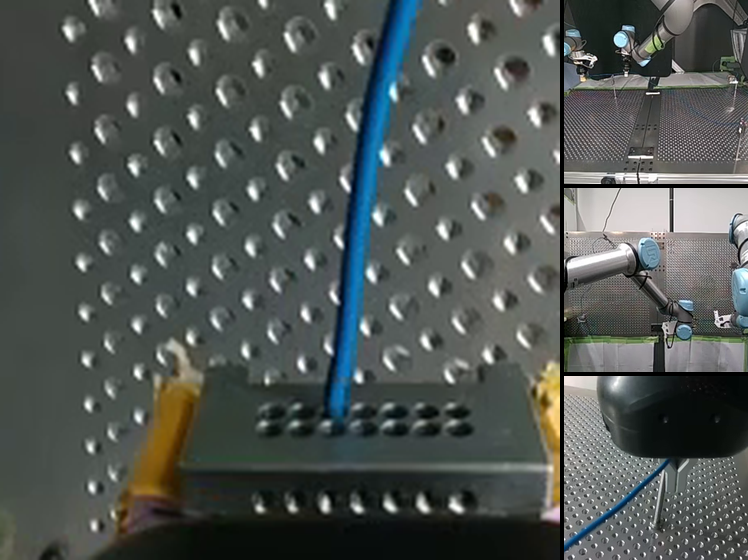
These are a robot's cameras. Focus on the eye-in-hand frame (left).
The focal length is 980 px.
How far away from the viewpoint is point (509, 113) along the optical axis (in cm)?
26.6

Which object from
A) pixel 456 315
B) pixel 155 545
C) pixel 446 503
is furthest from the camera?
pixel 456 315

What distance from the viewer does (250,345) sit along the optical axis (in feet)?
1.105

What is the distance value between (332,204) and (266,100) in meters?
0.037

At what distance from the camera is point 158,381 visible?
0.349m

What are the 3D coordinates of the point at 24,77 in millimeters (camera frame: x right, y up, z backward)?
(-79, 63, -312)

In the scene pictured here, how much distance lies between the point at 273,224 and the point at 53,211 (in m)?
0.077

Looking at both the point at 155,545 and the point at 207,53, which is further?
the point at 207,53

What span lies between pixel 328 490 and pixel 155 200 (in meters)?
0.218

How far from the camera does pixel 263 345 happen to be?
33.2 cm

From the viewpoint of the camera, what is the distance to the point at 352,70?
0.905ft

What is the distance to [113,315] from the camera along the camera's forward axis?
0.347 m

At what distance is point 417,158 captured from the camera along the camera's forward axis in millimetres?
281

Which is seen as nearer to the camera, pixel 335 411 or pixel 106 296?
pixel 335 411

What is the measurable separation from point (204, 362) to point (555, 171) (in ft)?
0.457

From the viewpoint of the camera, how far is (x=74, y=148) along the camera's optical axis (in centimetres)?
32.1

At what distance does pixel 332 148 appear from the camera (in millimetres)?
290

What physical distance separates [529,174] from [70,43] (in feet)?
0.466

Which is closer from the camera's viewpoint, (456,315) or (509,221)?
(509,221)

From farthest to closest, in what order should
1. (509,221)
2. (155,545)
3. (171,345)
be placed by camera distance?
(171,345)
(509,221)
(155,545)

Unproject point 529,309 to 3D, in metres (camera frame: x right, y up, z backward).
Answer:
(0.075, -0.009, -0.292)

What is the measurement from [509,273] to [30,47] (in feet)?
0.526

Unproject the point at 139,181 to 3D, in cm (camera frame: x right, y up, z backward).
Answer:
(-4.5, 3.1, -31.7)
